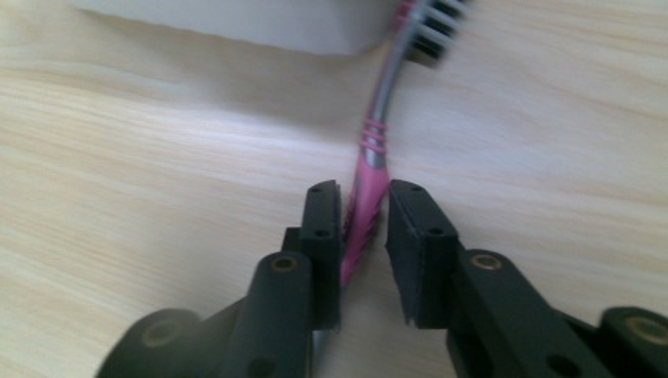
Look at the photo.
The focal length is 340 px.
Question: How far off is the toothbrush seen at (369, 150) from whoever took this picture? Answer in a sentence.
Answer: The depth of the toothbrush seen at (369, 150) is 9.7 cm.

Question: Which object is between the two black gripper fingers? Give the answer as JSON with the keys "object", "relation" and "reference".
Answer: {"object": "toothbrush", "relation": "between", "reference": "black gripper fingers"}

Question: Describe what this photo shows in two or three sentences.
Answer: A pink and grey toothbrush lies on a pale surface with a wood grain pattern, its handle between the two black fingers of a gripper. A plain white object with a curved edge is partly visible at the top. The picture is slightly blurry.

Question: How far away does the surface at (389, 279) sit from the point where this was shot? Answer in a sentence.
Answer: The scene depth at the surface at (389, 279) is 11.3 cm.

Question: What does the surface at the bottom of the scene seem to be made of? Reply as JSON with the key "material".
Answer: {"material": "wood or wood-look laminate"}

